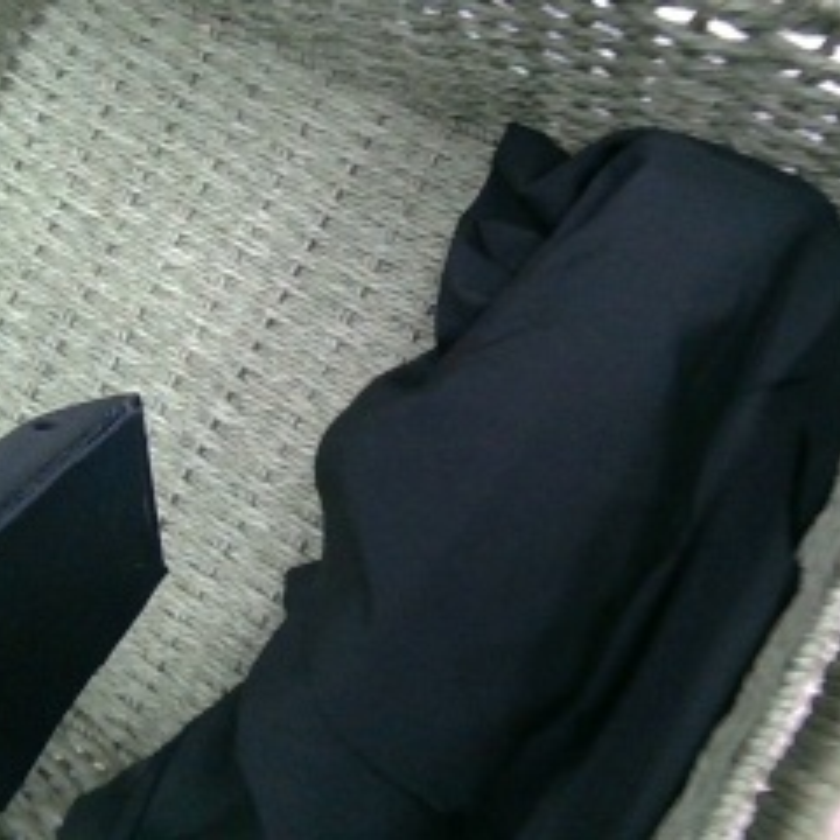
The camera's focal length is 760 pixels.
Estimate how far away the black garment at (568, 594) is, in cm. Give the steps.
Actual size ~ 12.2 cm
Edge pixels: (327, 440), (731, 699)
Size in the image = sqrt((731 - 327)**2 + (699 - 440)**2) = 480 px
Distance = focal length * actual size / size in the image = 760 * 12.2 / 480 = 19.3 cm
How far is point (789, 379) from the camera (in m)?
0.199
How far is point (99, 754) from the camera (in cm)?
26.3
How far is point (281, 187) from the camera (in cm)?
28.0
